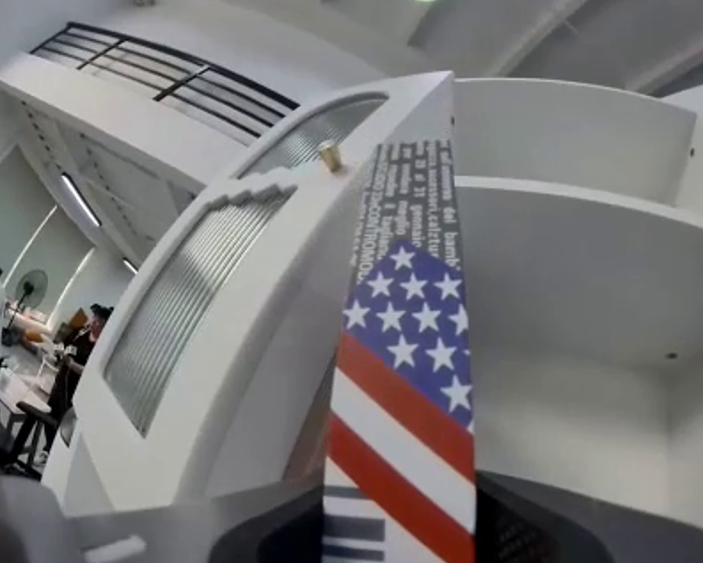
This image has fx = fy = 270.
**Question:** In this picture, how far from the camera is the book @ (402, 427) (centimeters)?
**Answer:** 7.2

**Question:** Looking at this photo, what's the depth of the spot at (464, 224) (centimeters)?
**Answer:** 21.6

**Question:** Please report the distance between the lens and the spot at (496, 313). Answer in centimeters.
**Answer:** 28.1

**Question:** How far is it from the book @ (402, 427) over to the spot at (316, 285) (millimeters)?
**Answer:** 143

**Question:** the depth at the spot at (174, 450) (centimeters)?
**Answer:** 13.0

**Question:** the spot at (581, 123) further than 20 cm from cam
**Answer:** yes

